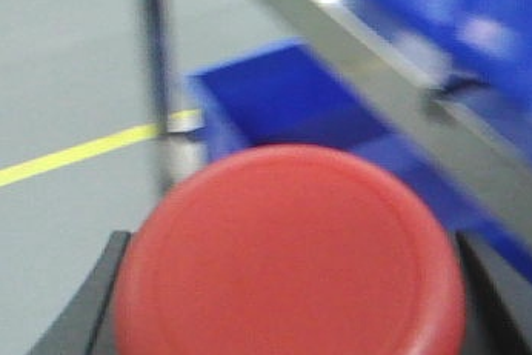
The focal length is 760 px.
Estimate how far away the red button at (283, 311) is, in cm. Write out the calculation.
Physical span: about 4.0 cm
Edge pixels: (114, 311), (465, 311)
Span in pixels = 465 - 114 = 351 px
Depth = focal length * physical span / span in pixels = 760 * 4.0 / 351 = 8.7 cm
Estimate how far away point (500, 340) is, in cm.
9.7
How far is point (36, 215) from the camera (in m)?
1.673
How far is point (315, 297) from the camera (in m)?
0.087
